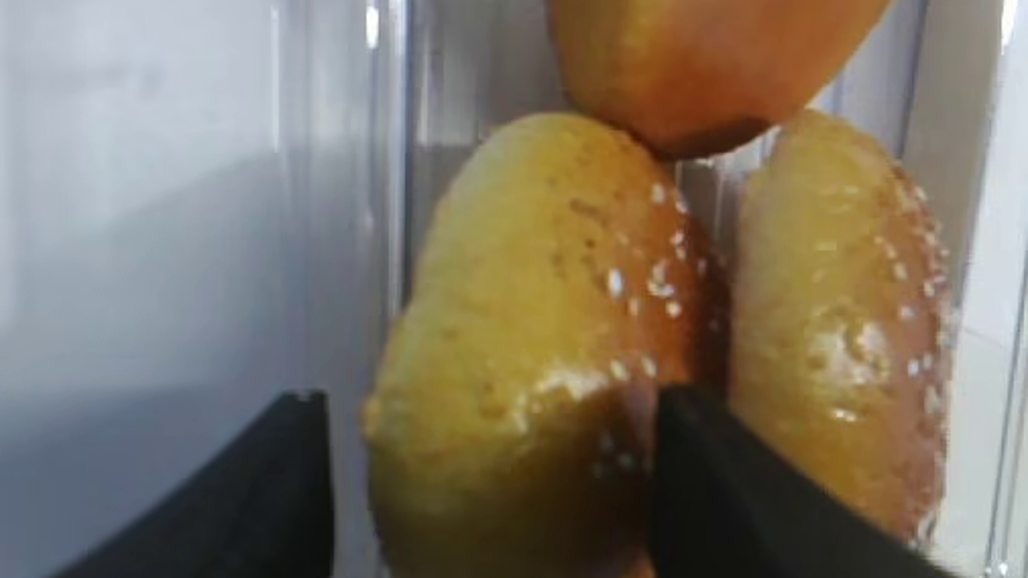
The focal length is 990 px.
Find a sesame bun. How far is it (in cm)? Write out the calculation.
Pixel: (570, 294)
Edge pixels: (366, 411), (646, 461)
Size in pixels = √((646 − 366)² + (461 − 411)²) = 284 px
Actual size ≈ 3.4 cm
Distance from the camera = focal length × actual size / size in pixels = 990 × 3.4 / 284 = 11.9 cm
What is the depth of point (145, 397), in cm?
15.8
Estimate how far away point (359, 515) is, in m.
0.178
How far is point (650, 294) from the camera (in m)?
0.128
